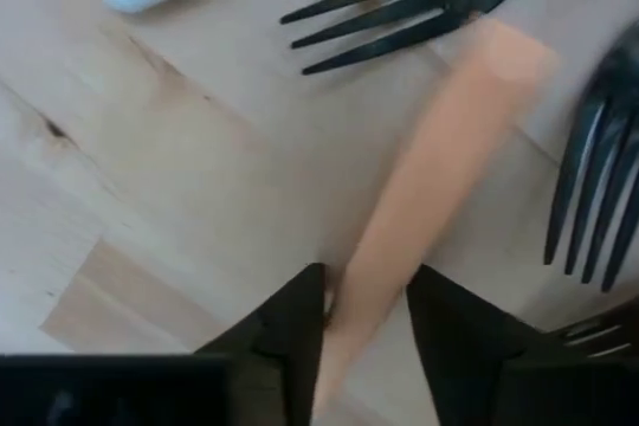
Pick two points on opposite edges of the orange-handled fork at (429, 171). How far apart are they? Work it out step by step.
Real size ≈ 8.1 cm
Endpoints: (329, 321), (522, 34)
Size in pixels = √((522 - 329)² + (321 - 34)²) = 346 px
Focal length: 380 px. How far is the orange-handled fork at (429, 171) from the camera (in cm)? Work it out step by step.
Distance = focal length × real size / size in pixels = 380 × 8.1 / 346 = 8.9 cm
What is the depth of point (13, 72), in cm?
8.8
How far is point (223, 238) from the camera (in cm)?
9.6
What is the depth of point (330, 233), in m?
0.10
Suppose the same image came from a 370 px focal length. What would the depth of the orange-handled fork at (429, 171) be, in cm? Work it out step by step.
Distance = focal length × real size / size in pixels = 370 × 8.1 / 346 = 8.7 cm
